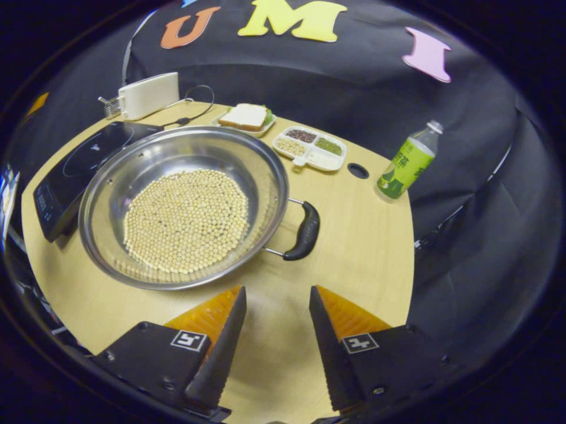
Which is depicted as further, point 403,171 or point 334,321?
point 403,171

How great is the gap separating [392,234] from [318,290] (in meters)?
0.247

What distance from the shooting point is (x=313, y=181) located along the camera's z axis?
1.163 feet

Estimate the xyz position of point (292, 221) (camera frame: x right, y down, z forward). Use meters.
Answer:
(0.015, 0.016, 0.286)

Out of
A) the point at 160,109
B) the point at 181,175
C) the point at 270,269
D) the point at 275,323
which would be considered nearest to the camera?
the point at 275,323

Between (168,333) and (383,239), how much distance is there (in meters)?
0.330

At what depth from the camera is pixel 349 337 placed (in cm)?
6.7

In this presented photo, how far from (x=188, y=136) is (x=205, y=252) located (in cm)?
20.5

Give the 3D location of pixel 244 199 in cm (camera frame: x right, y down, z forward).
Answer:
(-5.3, -2.0, 25.7)

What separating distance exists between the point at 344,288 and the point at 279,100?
65.9cm

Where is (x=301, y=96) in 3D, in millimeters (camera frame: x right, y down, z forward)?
(65, -442, 530)

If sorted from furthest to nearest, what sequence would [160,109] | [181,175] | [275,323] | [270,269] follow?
[160,109], [181,175], [270,269], [275,323]

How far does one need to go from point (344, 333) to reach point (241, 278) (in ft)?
0.533

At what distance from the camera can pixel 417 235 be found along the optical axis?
83.1cm

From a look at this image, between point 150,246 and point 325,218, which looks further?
point 325,218

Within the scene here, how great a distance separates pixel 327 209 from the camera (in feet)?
1.033

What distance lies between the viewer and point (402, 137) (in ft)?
1.672

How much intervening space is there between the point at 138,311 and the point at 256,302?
15.2 centimetres

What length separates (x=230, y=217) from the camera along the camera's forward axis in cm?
24.0

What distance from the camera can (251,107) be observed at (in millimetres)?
451

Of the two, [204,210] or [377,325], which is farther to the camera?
[204,210]

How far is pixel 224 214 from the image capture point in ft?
0.792

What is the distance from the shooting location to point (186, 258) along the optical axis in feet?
0.637
